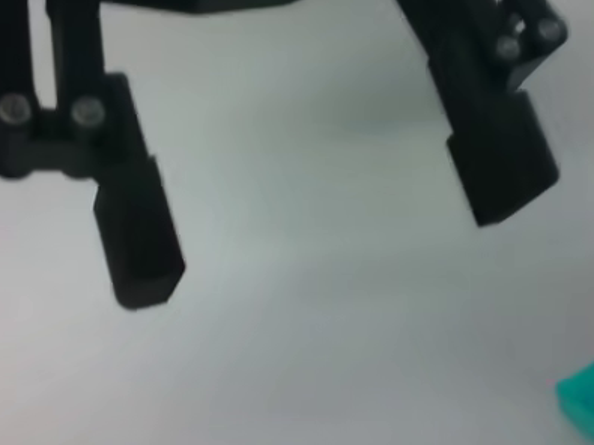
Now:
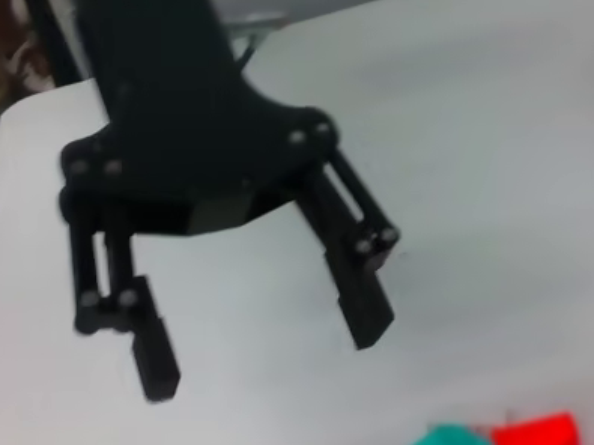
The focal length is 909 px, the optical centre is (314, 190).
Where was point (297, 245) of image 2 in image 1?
[396, 36]
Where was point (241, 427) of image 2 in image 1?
[315, 296]
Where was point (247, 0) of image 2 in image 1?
out of view
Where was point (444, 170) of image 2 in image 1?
out of view
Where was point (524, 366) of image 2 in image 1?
out of view
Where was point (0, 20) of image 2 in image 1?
out of view
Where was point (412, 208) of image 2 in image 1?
out of view
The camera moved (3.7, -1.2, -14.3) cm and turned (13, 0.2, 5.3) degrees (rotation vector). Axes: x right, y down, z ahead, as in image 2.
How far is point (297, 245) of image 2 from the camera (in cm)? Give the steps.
Match in image 1: (396, 36)
Lens distortion: small
With the camera's turn undone = (396, 36) rotated by (-13, -0.2, -5.3) degrees = (387, 237)
Parallax in x = 387 - 297 = 90 px
Pixels from centre = 387 - 314 = 73 px
Depth = (focal length * move right - pixels from centre * move ahead) / parallax = (909 * 3.7 - 73 * (-14.3)) / 90 = (3363.3 - (-1043.9)) / 90 = 4407.2 / 90 = 49.0 cm
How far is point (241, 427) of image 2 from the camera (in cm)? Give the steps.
Match in image 1: (315, 296)
Lens distortion: small
With the camera's turn undone = (315, 296) rotated by (-13, -0.2, -5.3) degrees = (332, 514)
Parallax in x = 332 - 241 = 91 px
Pixels from centre = 332 - 314 = 18 px
Depth = (focal length * move right - pixels from centre * move ahead) / parallax = (909 * 3.7 - 18 * (-14.3)) / 91 = (3363.3 - (-257.4)) / 91 = 3620.7 / 91 = 39.8 cm
